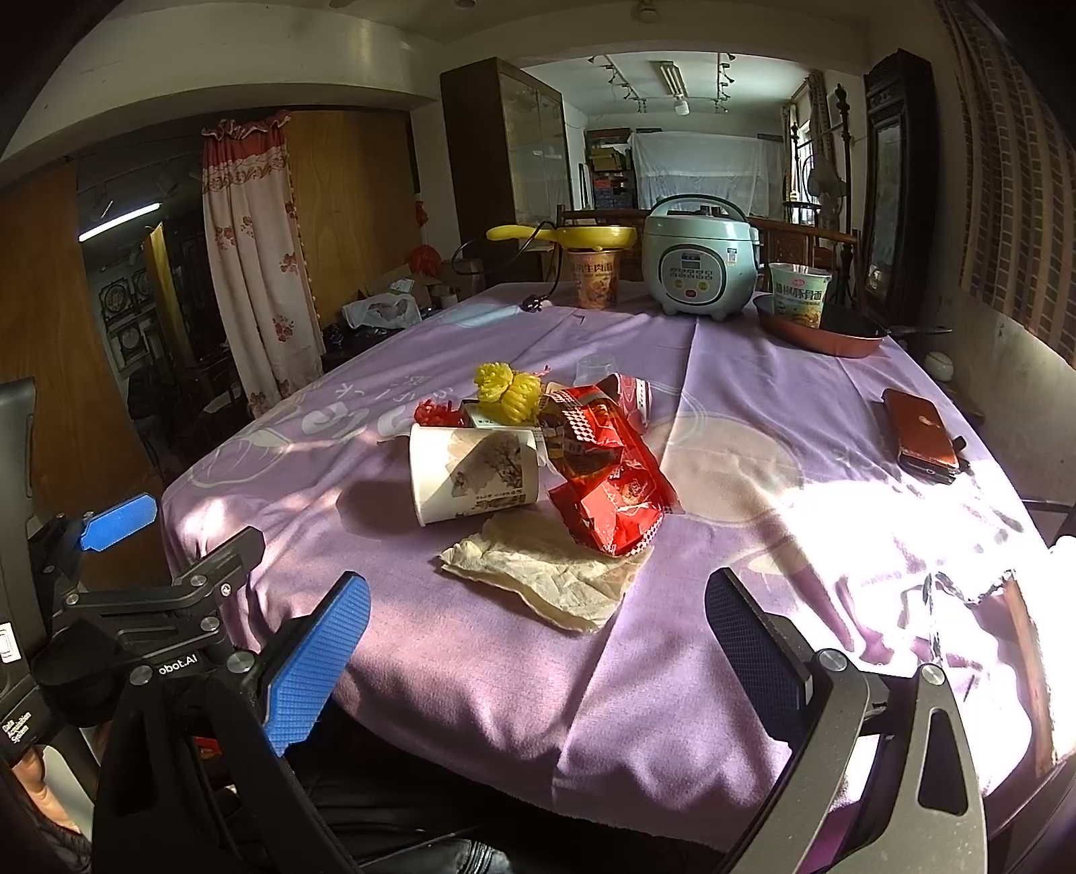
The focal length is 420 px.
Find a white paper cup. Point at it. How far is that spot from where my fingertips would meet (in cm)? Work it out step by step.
Where the fingertips would meet: at (543, 572), depth ≈ 12.9 cm
White paper cup: at (471, 474), depth ≈ 26.2 cm
Forward = object depth - fingertip depth = 26.2 - 12.9 = 13.3 cm
Right of the fingertips ≈ -4.5 cm
Down from the fingertips ≈ -2.6 cm
Straight-line distance = sqrt(forward^2 + right^2 + down^2) = sqrt(13.3^2 + (-4.5)^2 + (-2.6)^2) = 14.3 cm
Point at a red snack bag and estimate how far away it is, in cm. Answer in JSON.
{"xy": [605, 485], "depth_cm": 22.9}
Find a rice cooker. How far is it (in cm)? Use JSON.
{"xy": [699, 258], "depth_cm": 57.6}
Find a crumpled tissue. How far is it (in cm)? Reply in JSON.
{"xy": [545, 571], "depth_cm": 23.6}
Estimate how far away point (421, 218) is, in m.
2.389
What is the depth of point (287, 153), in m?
1.317
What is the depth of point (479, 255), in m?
2.429
